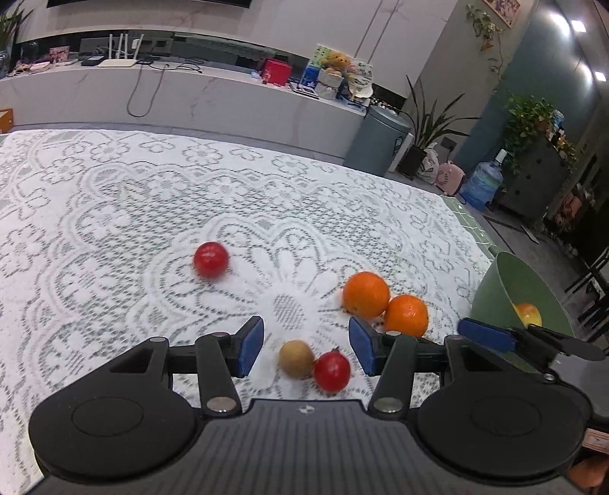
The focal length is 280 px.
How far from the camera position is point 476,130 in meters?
1.97

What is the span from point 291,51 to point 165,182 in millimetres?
1501

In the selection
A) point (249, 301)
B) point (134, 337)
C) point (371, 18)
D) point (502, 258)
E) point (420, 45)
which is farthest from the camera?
point (420, 45)

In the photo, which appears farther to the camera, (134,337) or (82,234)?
(82,234)

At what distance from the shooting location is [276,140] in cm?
148.5

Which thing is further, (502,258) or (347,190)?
(347,190)

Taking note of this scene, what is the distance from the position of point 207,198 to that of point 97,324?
0.19m

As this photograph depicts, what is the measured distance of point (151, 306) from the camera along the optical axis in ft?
0.64

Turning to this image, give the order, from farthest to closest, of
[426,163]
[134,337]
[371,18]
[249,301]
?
1. [426,163]
2. [371,18]
3. [249,301]
4. [134,337]

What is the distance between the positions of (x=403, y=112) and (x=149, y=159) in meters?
1.77

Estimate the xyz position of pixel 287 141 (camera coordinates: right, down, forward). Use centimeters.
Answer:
(-10.8, -63.6, 150.4)

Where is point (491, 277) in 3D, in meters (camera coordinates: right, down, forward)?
(0.218, 0.026, 0.282)

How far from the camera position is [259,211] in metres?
0.33

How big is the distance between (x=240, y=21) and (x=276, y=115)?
621mm

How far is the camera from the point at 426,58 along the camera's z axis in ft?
4.84

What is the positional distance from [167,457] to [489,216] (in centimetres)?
275.1

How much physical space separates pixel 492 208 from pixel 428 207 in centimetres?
236.5

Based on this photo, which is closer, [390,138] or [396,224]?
[396,224]

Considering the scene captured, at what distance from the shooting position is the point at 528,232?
8.272 ft

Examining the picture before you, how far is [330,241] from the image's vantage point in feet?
1.10

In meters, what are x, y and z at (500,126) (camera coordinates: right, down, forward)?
(1.770, -1.169, 1.942)

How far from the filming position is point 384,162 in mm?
1468

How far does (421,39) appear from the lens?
1363 mm
